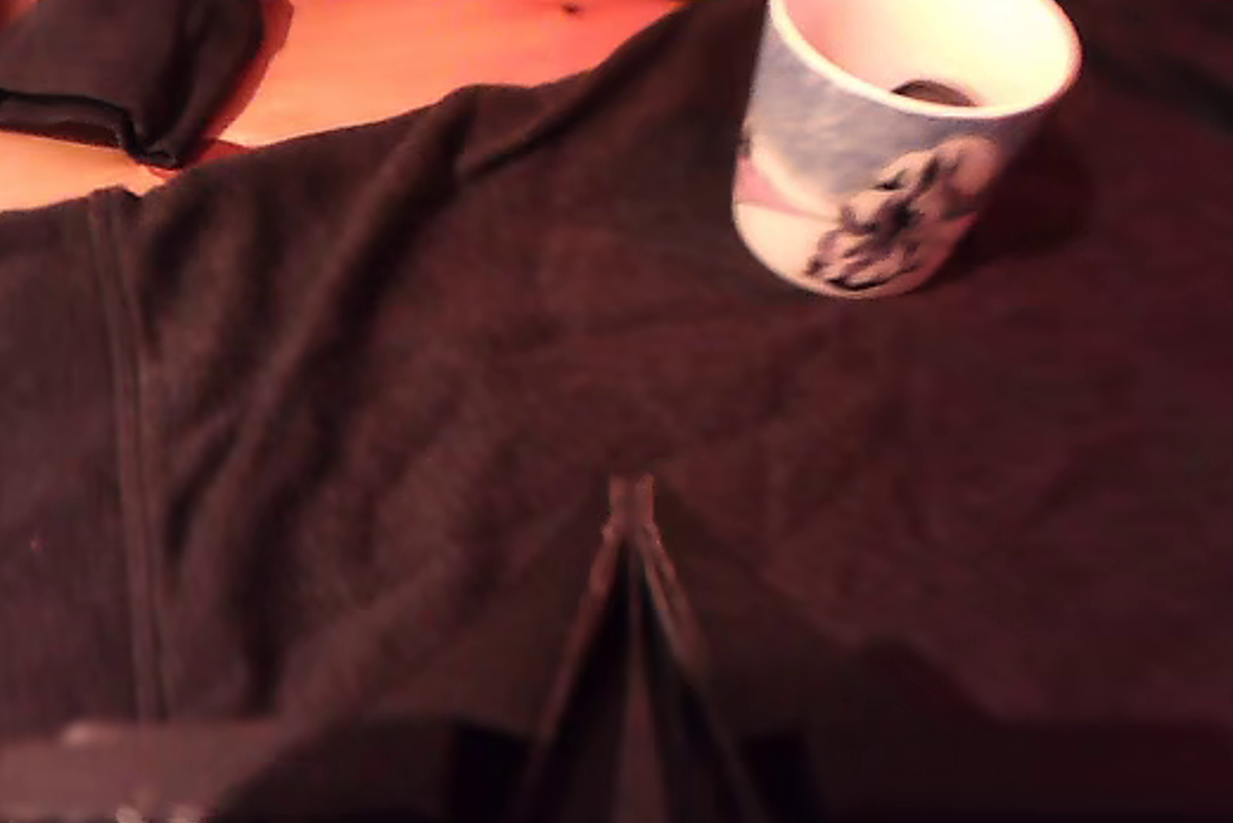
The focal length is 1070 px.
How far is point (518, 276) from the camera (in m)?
0.316
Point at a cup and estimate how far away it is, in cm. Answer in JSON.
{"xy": [866, 179], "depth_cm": 28.9}
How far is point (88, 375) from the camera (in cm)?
27.6
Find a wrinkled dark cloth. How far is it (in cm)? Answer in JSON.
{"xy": [224, 439], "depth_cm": 26.8}
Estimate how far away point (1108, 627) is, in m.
0.265
